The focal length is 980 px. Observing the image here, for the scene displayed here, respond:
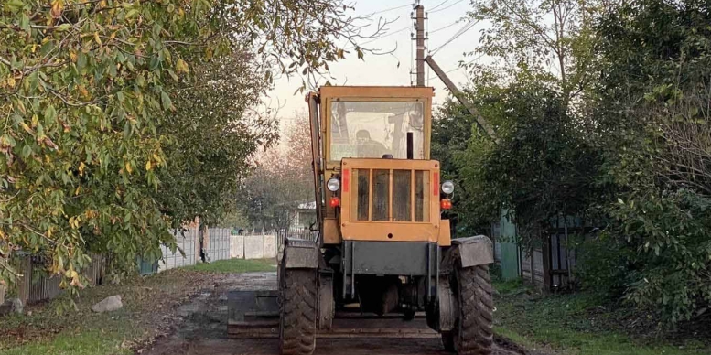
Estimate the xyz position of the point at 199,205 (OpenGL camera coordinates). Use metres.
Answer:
(-3.67, -0.66, -22.95)

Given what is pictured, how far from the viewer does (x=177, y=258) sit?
148 ft

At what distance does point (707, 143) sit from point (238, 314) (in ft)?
22.5

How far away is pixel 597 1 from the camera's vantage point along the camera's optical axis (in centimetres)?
2604

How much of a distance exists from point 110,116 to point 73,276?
244cm

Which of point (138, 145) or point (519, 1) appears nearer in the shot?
point (138, 145)

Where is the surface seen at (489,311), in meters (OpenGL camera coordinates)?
(1.62, -1.63, -12.17)

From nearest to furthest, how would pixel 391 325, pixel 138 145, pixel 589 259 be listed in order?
pixel 138 145, pixel 391 325, pixel 589 259

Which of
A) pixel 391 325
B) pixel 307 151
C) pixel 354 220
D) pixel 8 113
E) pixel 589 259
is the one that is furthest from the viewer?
pixel 307 151

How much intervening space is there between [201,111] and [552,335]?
8527mm

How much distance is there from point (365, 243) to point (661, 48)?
679 centimetres

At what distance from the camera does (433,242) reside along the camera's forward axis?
1241cm

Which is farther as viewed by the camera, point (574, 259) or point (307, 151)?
point (307, 151)

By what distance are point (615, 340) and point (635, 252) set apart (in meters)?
1.87

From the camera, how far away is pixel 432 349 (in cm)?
1363

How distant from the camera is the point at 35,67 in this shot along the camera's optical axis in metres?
6.62

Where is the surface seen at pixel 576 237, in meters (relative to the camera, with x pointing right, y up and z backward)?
(4.29, -1.16, -19.46)

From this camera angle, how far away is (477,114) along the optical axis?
77.4 feet

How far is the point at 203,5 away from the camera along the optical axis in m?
10.6

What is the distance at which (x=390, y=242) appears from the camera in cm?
1236

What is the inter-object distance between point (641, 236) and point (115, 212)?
24.5 ft

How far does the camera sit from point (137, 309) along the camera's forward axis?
19.8 m

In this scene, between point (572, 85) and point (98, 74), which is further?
point (572, 85)
